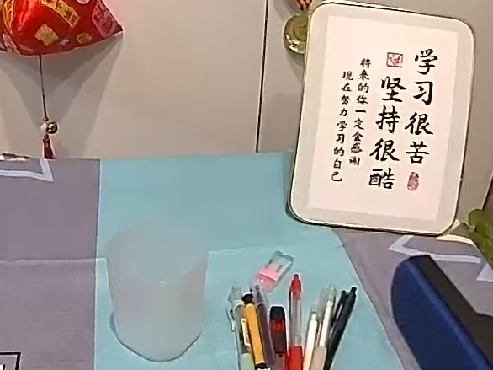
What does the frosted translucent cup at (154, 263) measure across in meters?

about 0.069 m

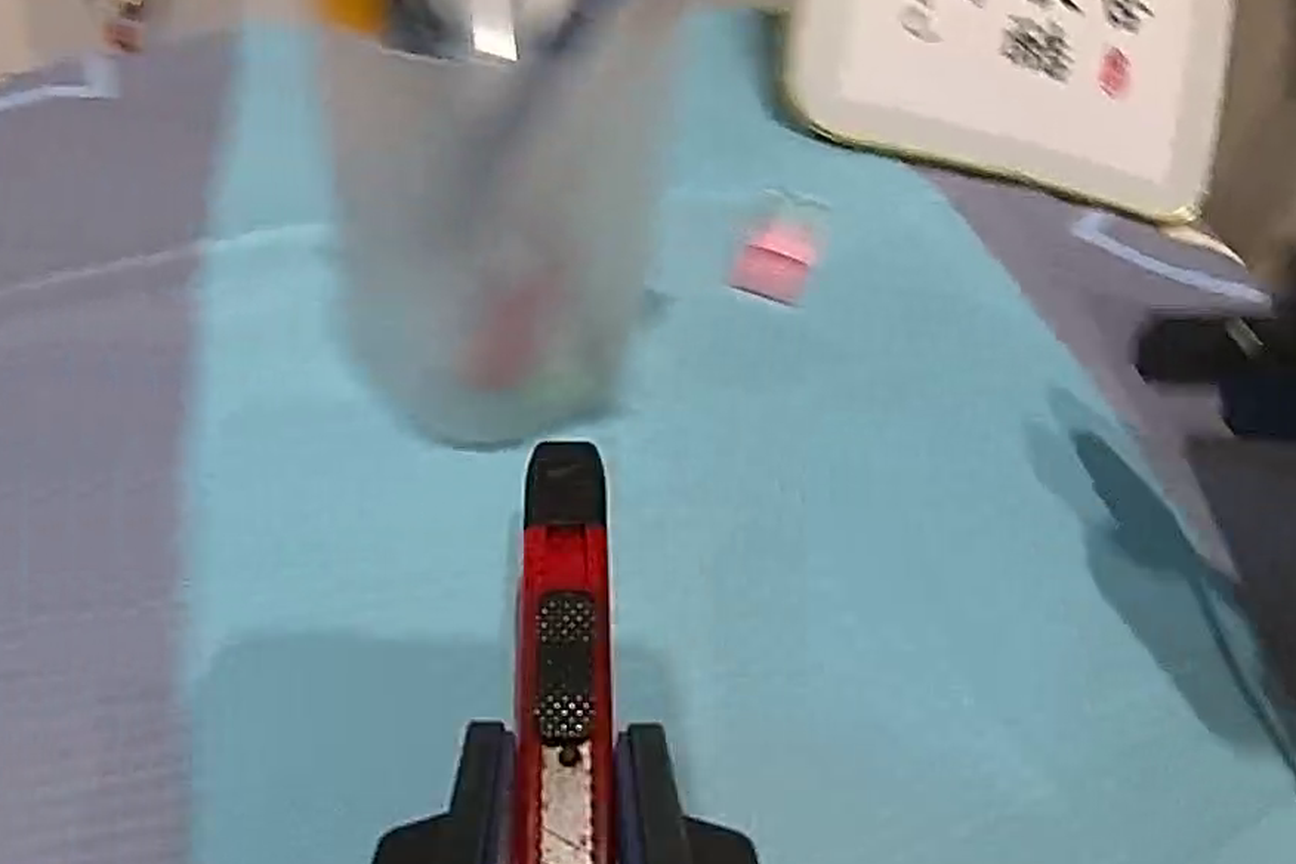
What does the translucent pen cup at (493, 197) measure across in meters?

about 0.066 m

